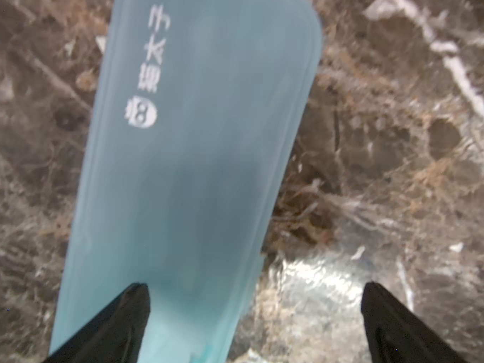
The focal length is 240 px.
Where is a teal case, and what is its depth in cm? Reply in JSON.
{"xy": [214, 41], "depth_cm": 9.6}
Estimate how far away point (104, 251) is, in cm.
11.0
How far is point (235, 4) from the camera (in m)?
0.094
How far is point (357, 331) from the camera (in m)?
0.122
